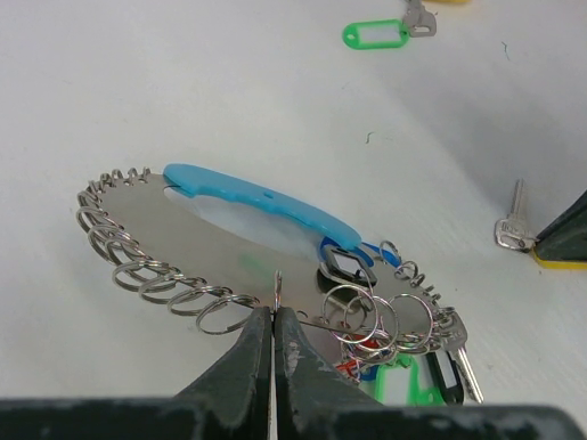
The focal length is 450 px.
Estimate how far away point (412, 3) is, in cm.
32.3
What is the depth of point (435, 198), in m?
0.279
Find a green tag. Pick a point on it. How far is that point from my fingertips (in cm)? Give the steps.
Where the fingertips would meet: pixel (273, 316), depth ≈ 14.9 cm
Green tag: pixel (376, 34), depth ≈ 31.4 cm
Forward = object depth − fingertip depth = 31.4 − 14.9 = 16.5 cm
Right of the fingertips ≈ 7.1 cm
Down from the fingertips ≈ -17.8 cm
Straight-line distance = √(forward² + right² + down²) = √(16.5² + 7.1² + (-17.8)²) = 25.3 cm
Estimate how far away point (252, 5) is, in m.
0.313
